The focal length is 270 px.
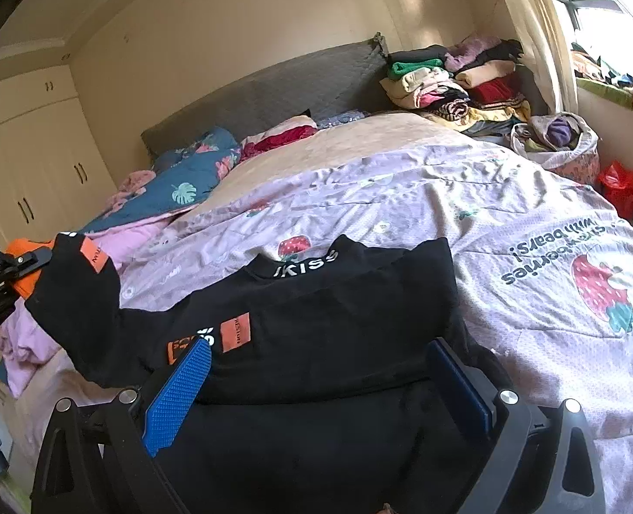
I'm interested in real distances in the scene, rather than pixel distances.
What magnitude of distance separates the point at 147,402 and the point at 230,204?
0.63m

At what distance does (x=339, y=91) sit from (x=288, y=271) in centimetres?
178.5

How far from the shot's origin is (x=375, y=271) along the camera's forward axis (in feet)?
0.98

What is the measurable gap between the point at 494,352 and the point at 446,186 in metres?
0.36

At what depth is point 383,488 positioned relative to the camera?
0.12m

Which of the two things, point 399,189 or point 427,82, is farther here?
point 427,82

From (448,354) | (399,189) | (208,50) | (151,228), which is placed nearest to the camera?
(448,354)

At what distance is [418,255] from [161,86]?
2.59 m

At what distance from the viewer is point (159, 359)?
274 mm

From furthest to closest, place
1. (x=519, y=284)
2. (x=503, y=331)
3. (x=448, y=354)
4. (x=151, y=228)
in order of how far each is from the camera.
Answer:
(x=151, y=228) > (x=519, y=284) > (x=503, y=331) > (x=448, y=354)

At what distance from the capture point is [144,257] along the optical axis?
63.0 centimetres

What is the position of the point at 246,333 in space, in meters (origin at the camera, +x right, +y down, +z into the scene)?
(-0.079, 0.086, 0.285)

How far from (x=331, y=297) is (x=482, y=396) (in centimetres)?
23.3

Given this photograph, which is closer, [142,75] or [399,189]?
[399,189]

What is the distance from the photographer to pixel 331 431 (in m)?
0.17

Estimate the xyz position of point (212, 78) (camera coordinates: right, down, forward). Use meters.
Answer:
(-0.868, -1.504, 1.742)

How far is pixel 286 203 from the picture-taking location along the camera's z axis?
0.61 metres

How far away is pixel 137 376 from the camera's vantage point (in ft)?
0.85

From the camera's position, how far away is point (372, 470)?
0.13 m

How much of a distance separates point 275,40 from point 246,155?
1.10 m

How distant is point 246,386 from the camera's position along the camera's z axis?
8.55 inches

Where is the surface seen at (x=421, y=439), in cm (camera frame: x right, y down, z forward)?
(6.8, 11.7, 13.2)

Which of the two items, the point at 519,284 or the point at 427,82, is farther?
the point at 427,82
